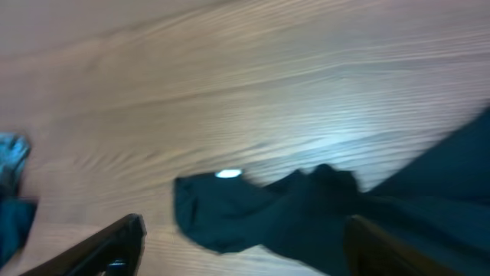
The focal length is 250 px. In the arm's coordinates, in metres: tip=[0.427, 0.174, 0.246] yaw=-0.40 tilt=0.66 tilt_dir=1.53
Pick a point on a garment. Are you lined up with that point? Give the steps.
Garment: at (427, 205)
Where the gripper would land, going straight down: (292, 197)
Offset right in the picture ≈ 0.143 m
Offset up in the picture ≈ -0.006 m
Picture right, in the arm's axes = (cos(yaw), sin(yaw)) = (cos(-0.40), sin(-0.40)) = (0.921, -0.389)
Picture up, in the arm's axes = (-sin(yaw), cos(yaw)) = (0.389, 0.921)
Move = offset right * picture right + offset up * picture up = 0.143 * (0.921, -0.389) + (-0.006) * (0.389, 0.921) = (0.129, -0.061) m
New position = tip + move = (0.427, 0.174) + (0.129, -0.061) = (0.556, 0.113) m
Length of the move = sqrt(0.129^2 + (-0.061)^2) = 0.143 m
Lined up (within 0.02 m)? 0.143 >= 0.02, so no
